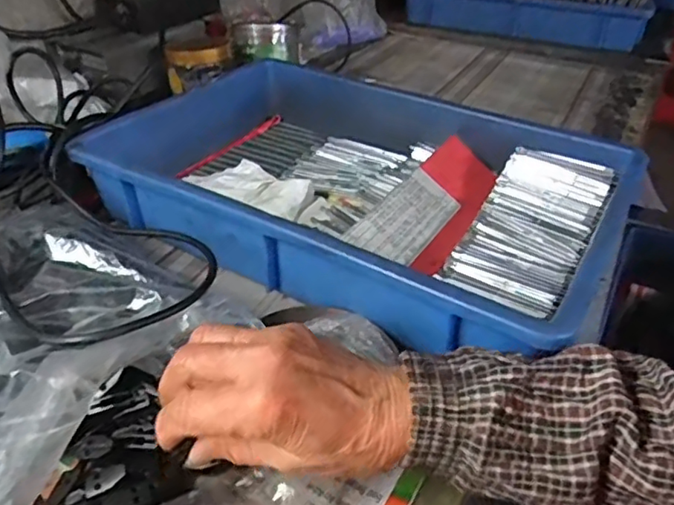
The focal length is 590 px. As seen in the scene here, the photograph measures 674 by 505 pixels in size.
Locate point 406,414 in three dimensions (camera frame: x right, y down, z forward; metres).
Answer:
(0.033, 0.077, 0.278)

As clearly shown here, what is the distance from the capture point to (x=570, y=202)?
20.38 inches

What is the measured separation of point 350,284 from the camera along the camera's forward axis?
0.41 m

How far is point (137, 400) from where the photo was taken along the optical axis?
355 millimetres

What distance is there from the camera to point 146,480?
1.037 ft

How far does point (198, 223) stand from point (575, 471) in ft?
1.10

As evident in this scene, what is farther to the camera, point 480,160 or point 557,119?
point 557,119

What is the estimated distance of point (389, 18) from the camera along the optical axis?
3.825 ft

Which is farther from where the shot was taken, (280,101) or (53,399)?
(280,101)

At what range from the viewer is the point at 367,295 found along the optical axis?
407 mm

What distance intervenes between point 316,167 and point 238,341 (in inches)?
14.55

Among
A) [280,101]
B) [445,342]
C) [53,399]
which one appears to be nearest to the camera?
[53,399]

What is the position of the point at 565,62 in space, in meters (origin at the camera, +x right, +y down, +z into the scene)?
(0.393, -0.327, 1.004)

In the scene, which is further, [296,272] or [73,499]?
[296,272]

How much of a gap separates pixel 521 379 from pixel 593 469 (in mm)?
51

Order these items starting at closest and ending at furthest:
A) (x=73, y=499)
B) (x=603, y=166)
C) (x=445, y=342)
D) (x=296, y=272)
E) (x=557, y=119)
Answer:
(x=73, y=499)
(x=445, y=342)
(x=296, y=272)
(x=603, y=166)
(x=557, y=119)

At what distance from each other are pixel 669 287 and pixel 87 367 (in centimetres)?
64.5

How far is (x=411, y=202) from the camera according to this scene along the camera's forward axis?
515 millimetres

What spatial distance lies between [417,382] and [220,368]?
95mm

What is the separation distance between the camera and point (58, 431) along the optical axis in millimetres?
269

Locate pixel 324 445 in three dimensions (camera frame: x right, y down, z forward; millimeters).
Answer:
(-6, 88, 267)

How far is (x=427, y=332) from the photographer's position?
0.39 m

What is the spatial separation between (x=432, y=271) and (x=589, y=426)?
0.22 meters
